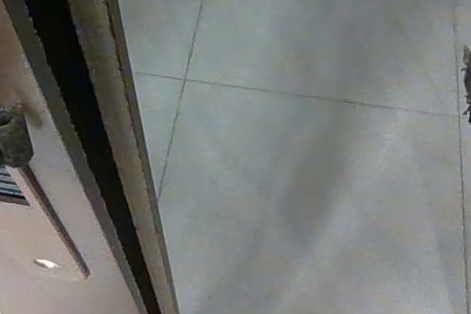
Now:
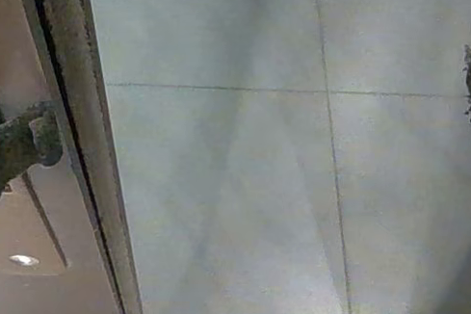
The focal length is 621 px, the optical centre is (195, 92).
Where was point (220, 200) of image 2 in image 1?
[339, 217]
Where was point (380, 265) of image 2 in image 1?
out of view
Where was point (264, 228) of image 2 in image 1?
[383, 251]
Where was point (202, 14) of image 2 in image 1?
[333, 25]
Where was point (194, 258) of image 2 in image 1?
[308, 273]
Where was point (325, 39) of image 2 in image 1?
[460, 62]
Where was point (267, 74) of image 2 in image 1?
[397, 93]
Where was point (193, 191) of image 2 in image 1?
[312, 204]
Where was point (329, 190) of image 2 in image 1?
[455, 220]
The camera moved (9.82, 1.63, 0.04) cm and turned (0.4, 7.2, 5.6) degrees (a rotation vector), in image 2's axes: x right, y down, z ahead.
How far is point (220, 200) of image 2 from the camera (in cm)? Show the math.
Same point in image 1: (339, 217)
Lens distortion: small
Without the rotation = (339, 217) rotated by (-0.4, -7.2, -5.6) degrees = (270, 208)
Shift in x = 270 - 220 = 50 px
Pixels from centre = 270 - 195 = 75 px
Depth = (focal length * move right - pixels from centre * move ahead) / shift = (621 * 9.82 - 75 * 0.04) / 50 = (6098.22 - 3) / 50 = 6095.22 / 50 = 121.9 cm
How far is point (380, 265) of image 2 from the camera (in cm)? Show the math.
Same point in image 1: out of view, so can't triangulate
Depth: about 114.4 cm
